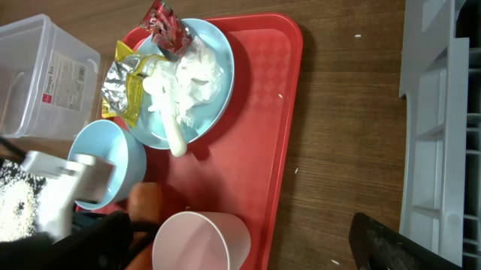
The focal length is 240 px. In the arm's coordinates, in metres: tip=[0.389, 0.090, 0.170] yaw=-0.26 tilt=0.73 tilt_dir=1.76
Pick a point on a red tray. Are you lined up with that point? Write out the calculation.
Red tray: at (224, 178)
Spot straight below the gripper: (299, 200)
Error right in the picture ≈ -0.088 m
Error up in the picture ≈ 0.023 m
Picture right, in the arm's axes = (cos(yaw), sin(yaw)) = (cos(-0.26), sin(-0.26)) = (0.966, -0.257)
Picture up, in the arm's axes = (-sin(yaw), cos(yaw)) = (0.257, 0.966)
Move = error right × picture right + error up × picture up = -0.088 × (0.966, -0.257) + 0.023 × (0.257, 0.966) = (-0.079, 0.045) m
New position = tip + move = (0.389, 0.090) + (-0.079, 0.045) = (0.310, 0.135) m
Length of the move = √((-0.079)² + 0.045²) = 0.091 m
Lined up (within 0.02 m)? 0.091 ≥ 0.02, so no
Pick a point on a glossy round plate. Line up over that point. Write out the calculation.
Glossy round plate: at (207, 112)
Spot straight below the gripper: (299, 200)
Error right in the picture ≈ -0.110 m
Error up in the picture ≈ 0.107 m
Picture right, in the arm's axes = (cos(yaw), sin(yaw)) = (cos(-0.26), sin(-0.26)) = (0.966, -0.257)
Picture up, in the arm's axes = (-sin(yaw), cos(yaw)) = (0.257, 0.966)
Move = error right × picture right + error up × picture up = -0.110 × (0.966, -0.257) + 0.107 × (0.257, 0.966) = (-0.079, 0.132) m
New position = tip + move = (0.389, 0.090) + (-0.079, 0.132) = (0.310, 0.222) m
Length of the move = √((-0.079)² + 0.132²) = 0.154 m
Lined up before the move (within 0.02 m)? 0.154 ≥ 0.02, so no
